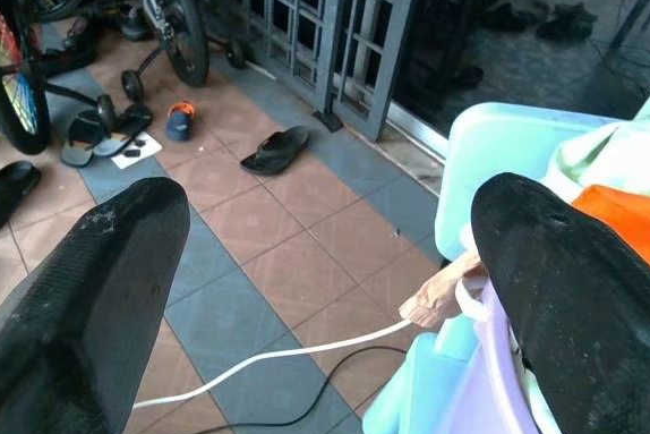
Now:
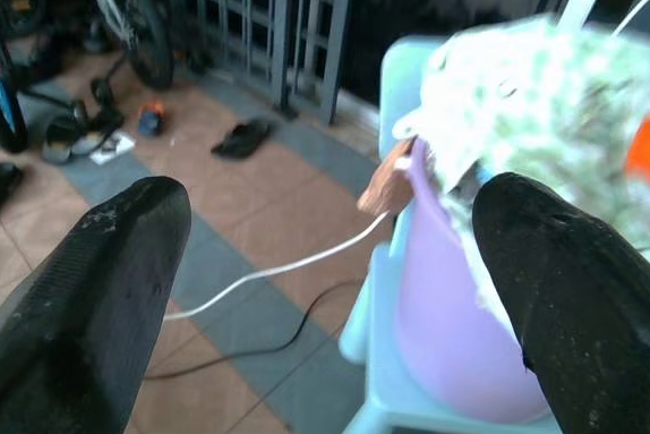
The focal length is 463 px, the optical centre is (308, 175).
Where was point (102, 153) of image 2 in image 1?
[125, 156]
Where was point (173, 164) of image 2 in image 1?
[199, 175]
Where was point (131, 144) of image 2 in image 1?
[157, 148]
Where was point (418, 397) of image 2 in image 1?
out of view
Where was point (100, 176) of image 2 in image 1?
[120, 182]
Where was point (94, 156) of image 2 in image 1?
[117, 160]
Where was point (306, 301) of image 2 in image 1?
[329, 363]
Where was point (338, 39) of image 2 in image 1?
[395, 44]
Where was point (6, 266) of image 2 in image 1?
[8, 283]
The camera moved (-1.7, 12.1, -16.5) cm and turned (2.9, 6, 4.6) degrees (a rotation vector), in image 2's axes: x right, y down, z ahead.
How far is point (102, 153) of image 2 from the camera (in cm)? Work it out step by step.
In image 1: (125, 156)
Lens distortion: small
Corrected for the turn = (125, 156) rotated by (-2.9, -6, -4.6) degrees = (66, 197)
Disparity in y = 197 - 153 = 44 px
Pixels from centre = 197 - 175 = 22 px
Depth = (focal length × move down - pixels from centre × move ahead) / disparity = (463 × 12.1 - 22 × (-16.5)) / 44 = (5602.3 - (-363)) / 44 = 5965.3 / 44 = 135.6 cm
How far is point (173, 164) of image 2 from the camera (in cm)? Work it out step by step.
In image 1: (199, 175)
Lens distortion: small
Corrected for the turn = (199, 175) rotated by (-2.9, -6, -4.6) degrees = (147, 210)
Disparity in y = 210 - 164 = 46 px
Pixels from centre = 210 - 175 = 35 px
Depth = (focal length × move down - pixels from centre × move ahead) / disparity = (463 × 12.1 - 35 × (-16.5)) / 46 = (5602.3 - (-577.5)) / 46 = 6179.8 / 46 = 134.3 cm
